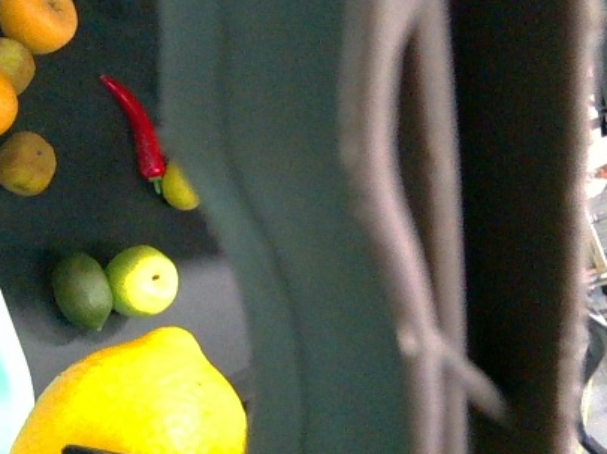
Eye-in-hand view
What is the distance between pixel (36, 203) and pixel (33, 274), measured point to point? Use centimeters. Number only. 7.6
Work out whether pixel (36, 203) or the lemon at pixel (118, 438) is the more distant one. pixel (36, 203)
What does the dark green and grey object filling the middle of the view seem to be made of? It is too blurry to be sure, but it looks like fabric or soft plastic.
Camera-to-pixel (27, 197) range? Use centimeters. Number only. 58.7
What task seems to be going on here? Possibly picking up or sorting produce
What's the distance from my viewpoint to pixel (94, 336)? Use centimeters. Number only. 59.7
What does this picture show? Several fruits and a red chili pepper lie on a dark surface, with a large blurry grey-green object very close to the camera.
